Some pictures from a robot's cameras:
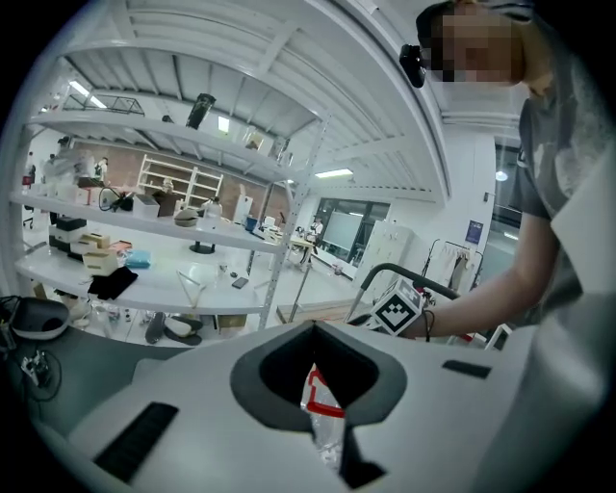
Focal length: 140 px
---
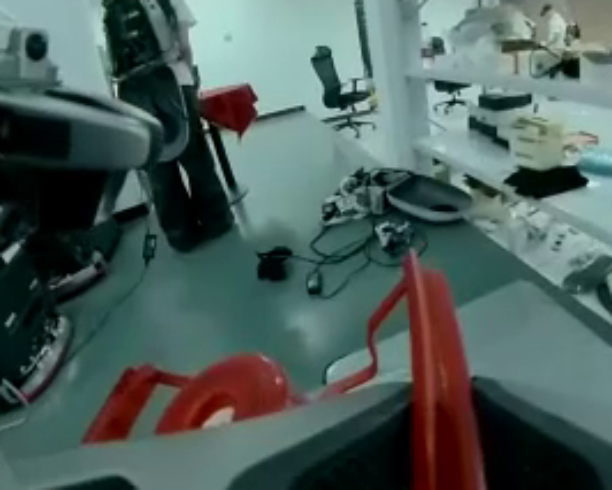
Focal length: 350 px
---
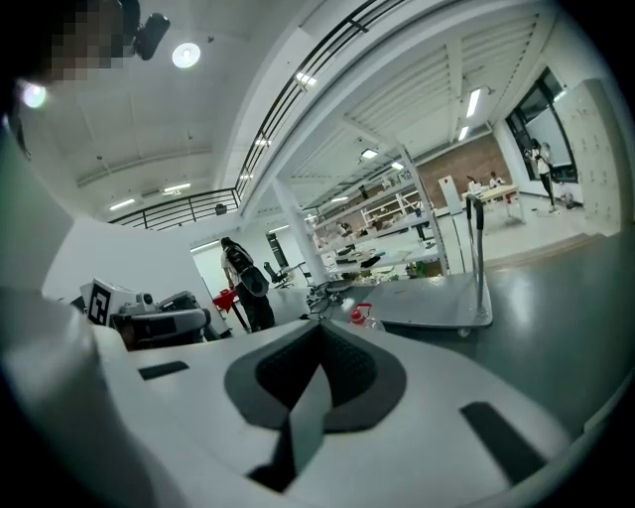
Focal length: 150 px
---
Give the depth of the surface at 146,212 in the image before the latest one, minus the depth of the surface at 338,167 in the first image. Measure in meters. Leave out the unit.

-0.5

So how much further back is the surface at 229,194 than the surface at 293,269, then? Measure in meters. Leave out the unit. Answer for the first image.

1.2

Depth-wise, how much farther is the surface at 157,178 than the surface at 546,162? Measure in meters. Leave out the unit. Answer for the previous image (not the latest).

0.8

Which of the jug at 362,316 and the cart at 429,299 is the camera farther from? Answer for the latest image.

cart

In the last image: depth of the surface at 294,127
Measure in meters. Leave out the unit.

1.9

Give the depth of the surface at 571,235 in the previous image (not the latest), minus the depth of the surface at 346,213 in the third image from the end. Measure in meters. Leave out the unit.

-3.7

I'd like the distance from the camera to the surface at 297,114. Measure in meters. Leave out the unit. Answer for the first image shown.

0.7

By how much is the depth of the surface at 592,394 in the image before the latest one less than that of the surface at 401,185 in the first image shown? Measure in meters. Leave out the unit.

2.6

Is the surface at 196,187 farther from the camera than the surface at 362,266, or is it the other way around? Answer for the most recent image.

surface at 196,187

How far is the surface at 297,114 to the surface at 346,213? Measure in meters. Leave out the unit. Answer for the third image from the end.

4.6

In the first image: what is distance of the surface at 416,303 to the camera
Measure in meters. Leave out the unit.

0.2

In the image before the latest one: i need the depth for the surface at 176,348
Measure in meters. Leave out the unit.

1.5

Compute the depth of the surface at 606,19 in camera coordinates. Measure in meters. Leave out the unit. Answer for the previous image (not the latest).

3.8

